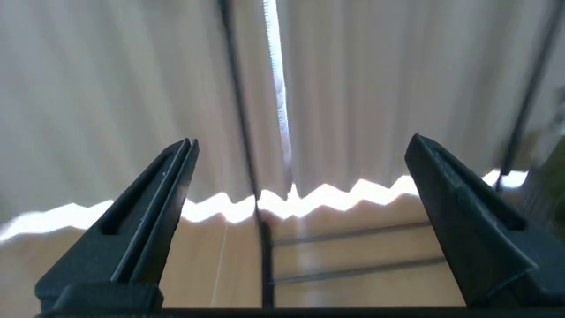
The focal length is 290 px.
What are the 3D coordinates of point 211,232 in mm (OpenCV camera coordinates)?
(-266, 307, 1145)

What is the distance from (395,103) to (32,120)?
127.9 cm

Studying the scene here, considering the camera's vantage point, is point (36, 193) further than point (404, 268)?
Yes

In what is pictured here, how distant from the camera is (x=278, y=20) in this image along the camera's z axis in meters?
0.858

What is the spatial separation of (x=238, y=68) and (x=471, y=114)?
2.740ft

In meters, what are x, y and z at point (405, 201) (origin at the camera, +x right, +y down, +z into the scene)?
(0.507, 0.189, 1.163)

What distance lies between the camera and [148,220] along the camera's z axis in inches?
5.24

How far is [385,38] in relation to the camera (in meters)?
0.893

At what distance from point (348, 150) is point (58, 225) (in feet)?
4.240

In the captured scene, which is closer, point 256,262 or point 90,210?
point 256,262

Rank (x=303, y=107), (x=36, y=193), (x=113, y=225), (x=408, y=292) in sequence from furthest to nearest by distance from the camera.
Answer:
(x=36, y=193)
(x=303, y=107)
(x=408, y=292)
(x=113, y=225)

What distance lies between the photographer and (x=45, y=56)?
36.04 inches

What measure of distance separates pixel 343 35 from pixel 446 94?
419 mm

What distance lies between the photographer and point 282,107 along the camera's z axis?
3.303ft

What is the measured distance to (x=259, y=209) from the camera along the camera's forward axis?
47.90 inches

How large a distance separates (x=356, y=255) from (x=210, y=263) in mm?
507

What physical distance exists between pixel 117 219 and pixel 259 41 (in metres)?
0.854

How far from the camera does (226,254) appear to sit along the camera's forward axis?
1.050 metres

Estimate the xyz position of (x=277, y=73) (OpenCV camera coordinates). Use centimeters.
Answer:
(-0.5, -26.2, 94.6)

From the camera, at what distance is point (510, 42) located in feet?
2.988

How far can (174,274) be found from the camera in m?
1.006

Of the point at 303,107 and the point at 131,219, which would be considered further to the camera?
the point at 303,107

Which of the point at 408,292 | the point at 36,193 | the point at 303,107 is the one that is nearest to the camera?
the point at 408,292
